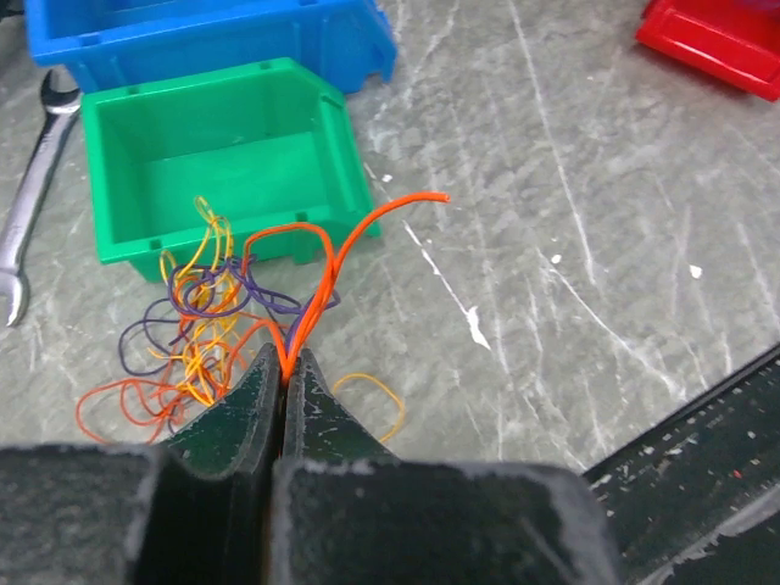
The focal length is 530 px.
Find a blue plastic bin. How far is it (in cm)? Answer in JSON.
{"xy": [122, 42], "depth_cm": 31.6}
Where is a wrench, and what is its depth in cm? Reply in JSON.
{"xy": [0, 277], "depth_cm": 38.1}
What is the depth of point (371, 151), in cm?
42.1
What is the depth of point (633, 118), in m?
0.433
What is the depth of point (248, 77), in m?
0.348
